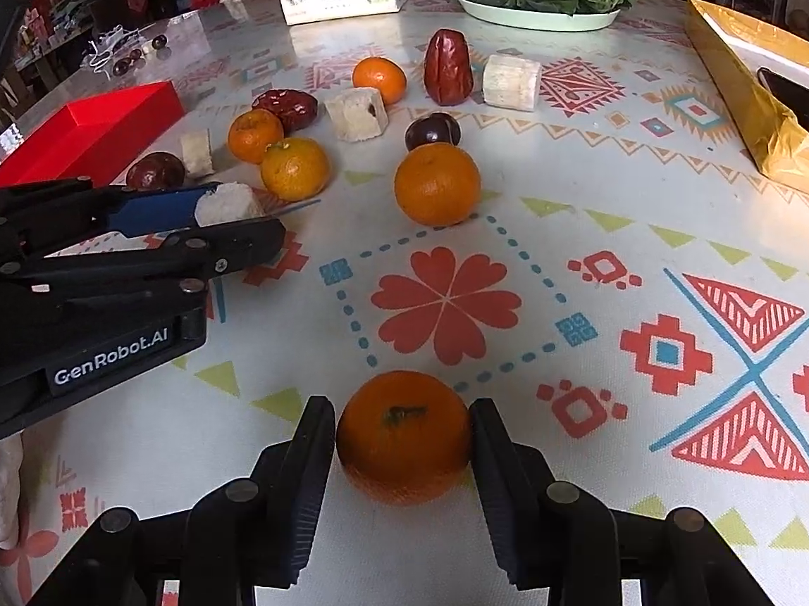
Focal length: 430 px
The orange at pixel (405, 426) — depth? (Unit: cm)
10.1
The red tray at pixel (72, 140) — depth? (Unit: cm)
36.1
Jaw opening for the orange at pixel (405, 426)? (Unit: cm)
3.4
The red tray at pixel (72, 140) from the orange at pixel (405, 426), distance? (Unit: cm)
49.4
